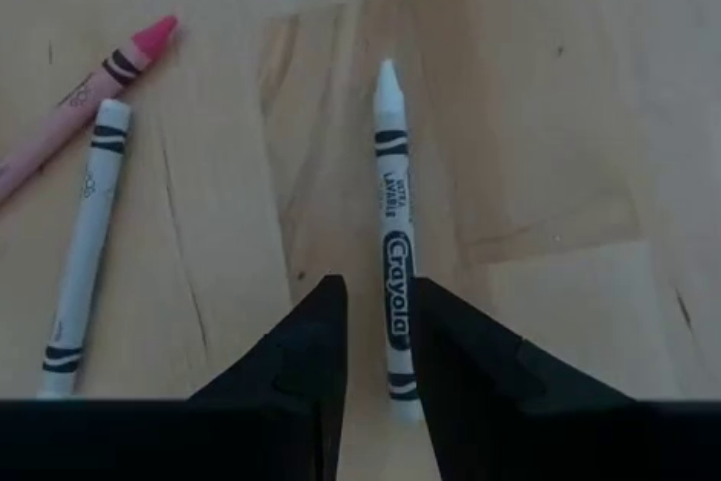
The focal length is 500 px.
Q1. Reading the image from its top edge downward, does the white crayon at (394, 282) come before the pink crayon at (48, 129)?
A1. No.

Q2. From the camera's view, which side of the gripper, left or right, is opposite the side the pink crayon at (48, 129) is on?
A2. Right.

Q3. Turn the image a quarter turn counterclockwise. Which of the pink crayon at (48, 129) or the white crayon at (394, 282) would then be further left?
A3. The pink crayon.

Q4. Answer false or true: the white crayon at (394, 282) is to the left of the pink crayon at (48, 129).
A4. False.

